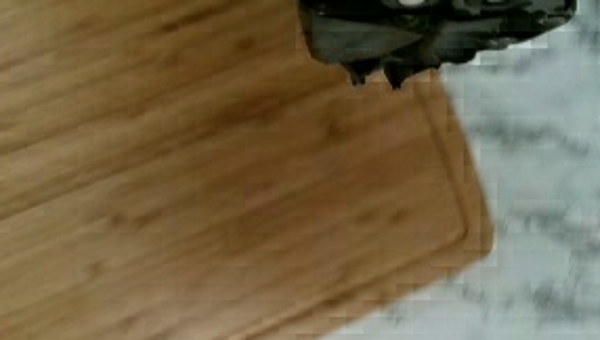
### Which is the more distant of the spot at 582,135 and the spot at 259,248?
The spot at 582,135

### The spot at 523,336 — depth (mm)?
400 mm

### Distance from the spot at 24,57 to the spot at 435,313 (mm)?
299 mm

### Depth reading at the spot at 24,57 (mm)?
398 mm

